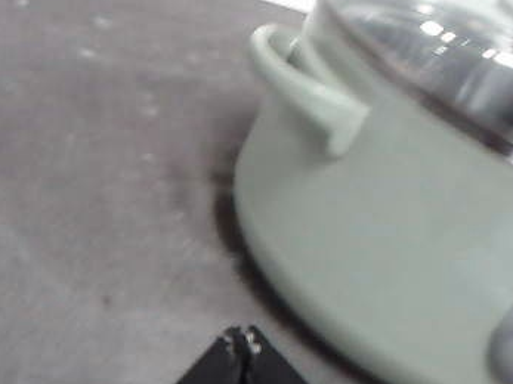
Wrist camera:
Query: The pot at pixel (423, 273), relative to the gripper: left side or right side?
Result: right
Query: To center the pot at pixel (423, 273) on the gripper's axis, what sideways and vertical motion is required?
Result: right 3.0 inches / down 2.0 inches
